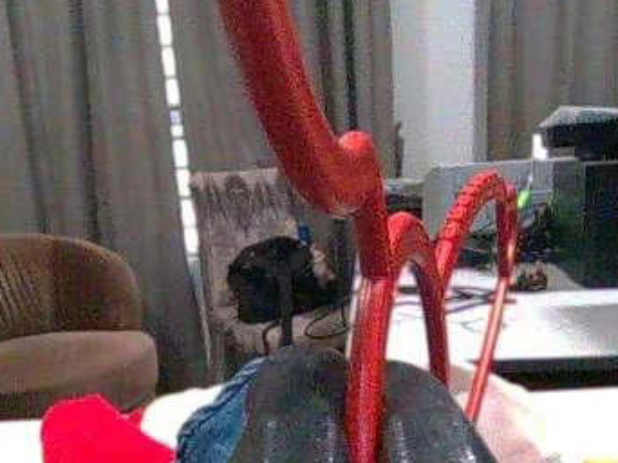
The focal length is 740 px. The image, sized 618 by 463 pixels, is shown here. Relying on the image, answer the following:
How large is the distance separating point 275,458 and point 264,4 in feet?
0.131

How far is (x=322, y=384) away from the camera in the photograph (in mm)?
80

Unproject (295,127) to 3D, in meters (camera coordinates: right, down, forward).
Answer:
(-0.001, -0.009, 0.065)

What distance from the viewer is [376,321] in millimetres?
85

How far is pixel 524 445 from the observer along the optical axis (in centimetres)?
47.1

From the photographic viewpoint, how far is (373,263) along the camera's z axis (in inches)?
3.55

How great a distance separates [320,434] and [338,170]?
1.01 inches

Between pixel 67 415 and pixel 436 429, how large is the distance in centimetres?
35.0

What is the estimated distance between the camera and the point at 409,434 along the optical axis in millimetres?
72

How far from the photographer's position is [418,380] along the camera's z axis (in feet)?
0.268

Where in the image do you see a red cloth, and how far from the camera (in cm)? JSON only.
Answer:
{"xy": [85, 449], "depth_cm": 34.1}

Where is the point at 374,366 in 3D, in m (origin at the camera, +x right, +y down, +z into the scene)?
(0.007, 0.015, 0.080)

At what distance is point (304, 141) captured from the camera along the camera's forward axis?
0.066 m

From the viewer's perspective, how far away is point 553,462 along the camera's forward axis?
0.519m
